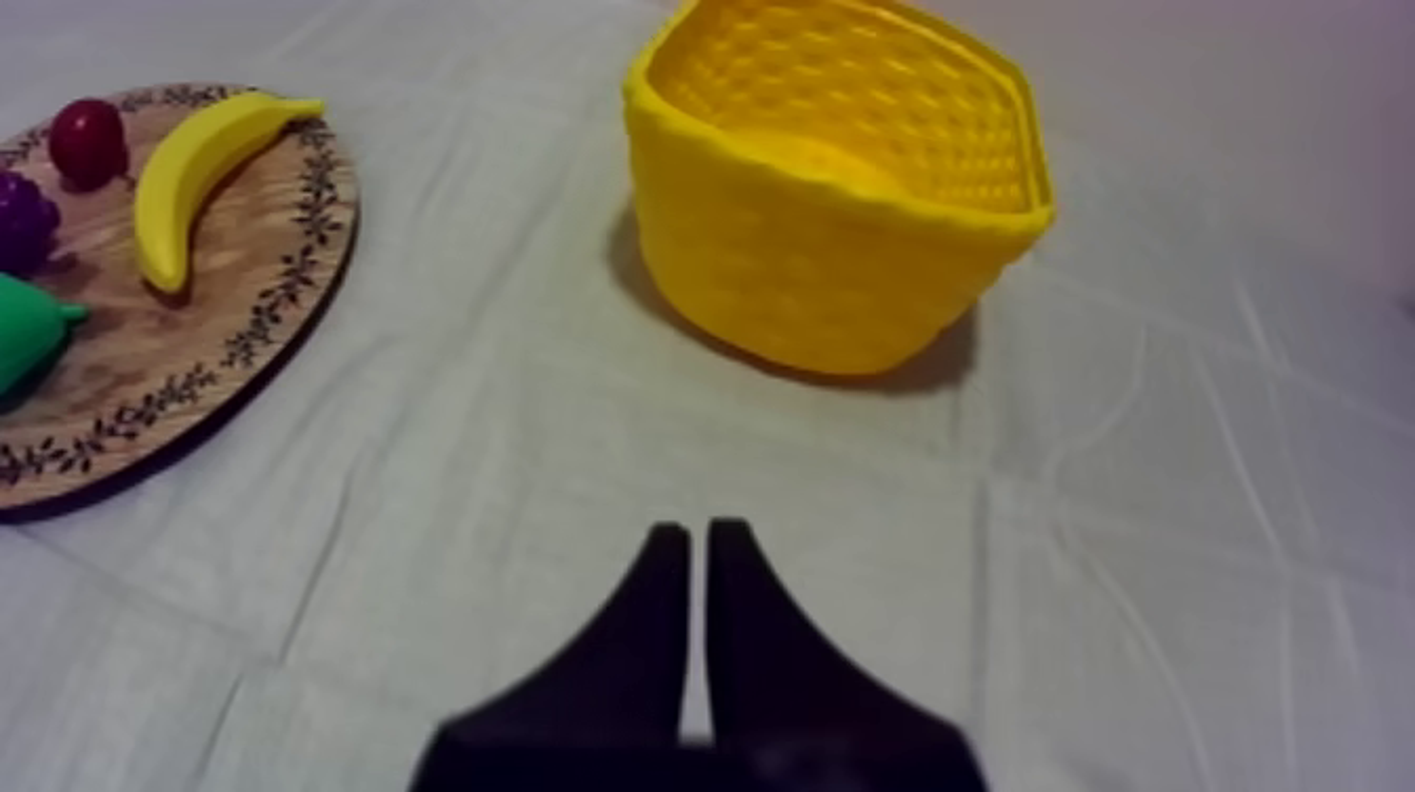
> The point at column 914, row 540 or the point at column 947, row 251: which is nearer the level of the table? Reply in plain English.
The point at column 914, row 540 is lower.
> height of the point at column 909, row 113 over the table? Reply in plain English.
Its height is 46mm.
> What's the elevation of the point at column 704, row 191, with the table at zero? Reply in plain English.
It's 85mm up.
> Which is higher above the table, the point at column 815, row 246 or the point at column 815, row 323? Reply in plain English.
It's the point at column 815, row 246.
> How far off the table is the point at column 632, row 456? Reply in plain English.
Its height is 0mm.
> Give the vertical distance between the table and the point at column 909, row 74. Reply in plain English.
Its height is 67mm.
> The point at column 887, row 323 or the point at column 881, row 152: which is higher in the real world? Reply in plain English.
The point at column 887, row 323 is higher.
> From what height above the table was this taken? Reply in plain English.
The camera is at 258mm.
